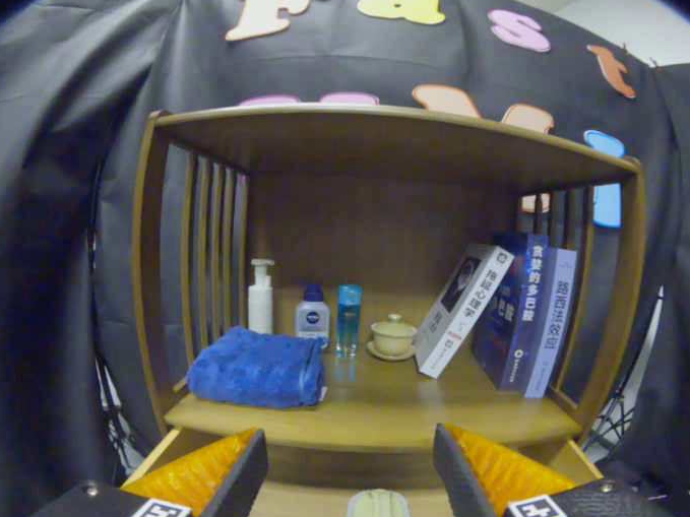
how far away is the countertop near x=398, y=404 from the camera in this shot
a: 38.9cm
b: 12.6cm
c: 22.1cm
a
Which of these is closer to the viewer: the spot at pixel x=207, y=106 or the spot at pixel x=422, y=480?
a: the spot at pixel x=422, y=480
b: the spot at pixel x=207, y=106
a
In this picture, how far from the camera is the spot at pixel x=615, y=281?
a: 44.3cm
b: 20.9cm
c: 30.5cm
c
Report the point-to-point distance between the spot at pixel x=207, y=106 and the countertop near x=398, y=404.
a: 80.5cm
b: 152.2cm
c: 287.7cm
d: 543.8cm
a
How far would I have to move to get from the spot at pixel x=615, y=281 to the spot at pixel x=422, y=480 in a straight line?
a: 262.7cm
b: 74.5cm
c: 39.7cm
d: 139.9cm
c
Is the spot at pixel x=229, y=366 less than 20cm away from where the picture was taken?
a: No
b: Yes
a
